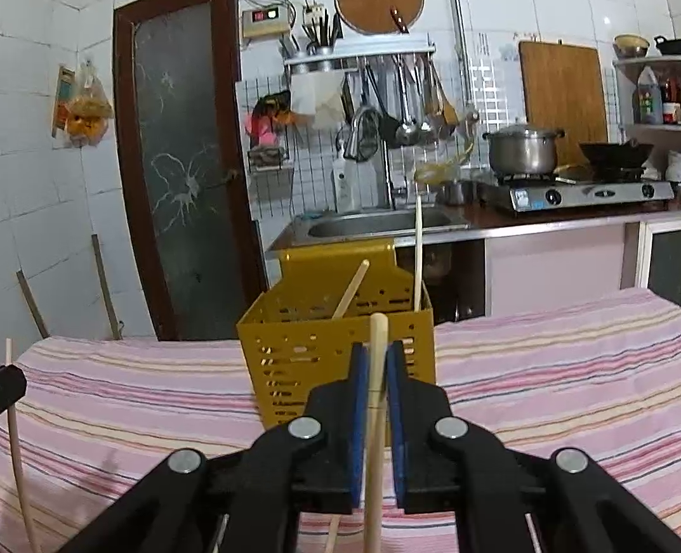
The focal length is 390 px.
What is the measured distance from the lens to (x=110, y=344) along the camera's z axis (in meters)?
0.554

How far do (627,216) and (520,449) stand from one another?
1.095 meters

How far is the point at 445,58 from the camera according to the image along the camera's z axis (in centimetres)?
139.5

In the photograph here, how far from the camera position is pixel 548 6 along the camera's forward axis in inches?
50.23

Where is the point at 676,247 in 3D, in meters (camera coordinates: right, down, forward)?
(1.203, -0.082, 1.022)

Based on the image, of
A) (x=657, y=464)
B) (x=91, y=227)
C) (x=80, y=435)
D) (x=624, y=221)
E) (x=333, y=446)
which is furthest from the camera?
(x=91, y=227)

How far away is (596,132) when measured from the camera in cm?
142.1

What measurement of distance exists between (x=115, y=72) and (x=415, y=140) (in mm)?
1449

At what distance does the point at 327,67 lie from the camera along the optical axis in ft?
4.459

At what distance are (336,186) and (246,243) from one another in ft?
1.579

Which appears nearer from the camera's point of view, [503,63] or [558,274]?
[558,274]

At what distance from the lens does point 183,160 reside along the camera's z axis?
63.00 inches

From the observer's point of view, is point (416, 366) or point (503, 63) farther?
point (503, 63)

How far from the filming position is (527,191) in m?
1.071

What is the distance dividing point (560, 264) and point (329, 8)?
4.399ft

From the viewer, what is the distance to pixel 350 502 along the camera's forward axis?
0.212 ft

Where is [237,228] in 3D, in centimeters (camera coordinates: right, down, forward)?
(-45.7, -20.5, 167.2)

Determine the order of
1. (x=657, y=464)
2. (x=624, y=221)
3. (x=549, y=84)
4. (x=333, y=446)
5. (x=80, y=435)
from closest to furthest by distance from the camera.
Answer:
(x=333, y=446) → (x=657, y=464) → (x=80, y=435) → (x=624, y=221) → (x=549, y=84)

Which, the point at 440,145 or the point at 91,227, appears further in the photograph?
the point at 91,227

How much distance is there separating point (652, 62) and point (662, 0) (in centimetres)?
63.8

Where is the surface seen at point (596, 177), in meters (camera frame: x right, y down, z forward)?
(0.926, -0.350, 1.169)

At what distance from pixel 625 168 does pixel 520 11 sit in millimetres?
851

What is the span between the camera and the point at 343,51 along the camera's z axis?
1.347 meters
